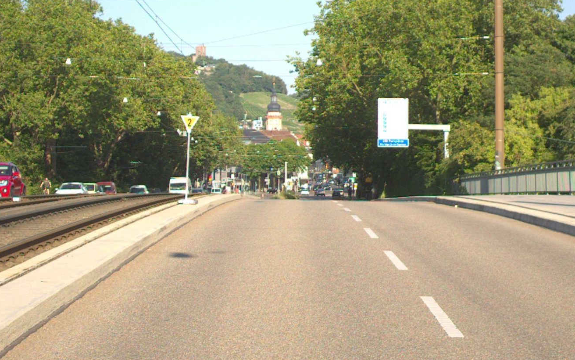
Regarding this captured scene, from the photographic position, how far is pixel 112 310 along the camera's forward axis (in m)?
12.9

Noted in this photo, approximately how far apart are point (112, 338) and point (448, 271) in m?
6.56

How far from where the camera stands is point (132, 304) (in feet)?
43.7

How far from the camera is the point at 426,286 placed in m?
15.1

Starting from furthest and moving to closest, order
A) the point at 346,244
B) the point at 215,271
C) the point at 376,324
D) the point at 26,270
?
the point at 346,244
the point at 215,271
the point at 26,270
the point at 376,324

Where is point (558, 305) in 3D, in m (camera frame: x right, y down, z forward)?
(2.45, 1.13, 13.58)

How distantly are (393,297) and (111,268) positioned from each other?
315 cm

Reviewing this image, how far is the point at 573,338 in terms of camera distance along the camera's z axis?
11.3m

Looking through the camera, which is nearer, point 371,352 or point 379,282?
point 371,352

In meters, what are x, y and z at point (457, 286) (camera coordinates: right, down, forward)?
(1.71, 1.07, 15.14)

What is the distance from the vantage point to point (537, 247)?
20.9m

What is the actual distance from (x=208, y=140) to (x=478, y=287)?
18438 millimetres

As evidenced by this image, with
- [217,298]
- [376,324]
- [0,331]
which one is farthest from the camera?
[217,298]

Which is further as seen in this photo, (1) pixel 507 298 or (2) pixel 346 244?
(2) pixel 346 244

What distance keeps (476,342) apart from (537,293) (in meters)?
3.65

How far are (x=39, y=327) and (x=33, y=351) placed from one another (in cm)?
91

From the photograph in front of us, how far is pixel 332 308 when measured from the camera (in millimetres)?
13151

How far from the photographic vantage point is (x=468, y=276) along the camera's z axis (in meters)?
16.3

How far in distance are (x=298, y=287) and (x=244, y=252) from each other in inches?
178

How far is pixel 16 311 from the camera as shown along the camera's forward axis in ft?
37.7

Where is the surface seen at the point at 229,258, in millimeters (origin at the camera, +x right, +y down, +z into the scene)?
(-711, 953, 18369)

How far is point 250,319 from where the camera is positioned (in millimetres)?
12335

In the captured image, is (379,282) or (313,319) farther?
(379,282)
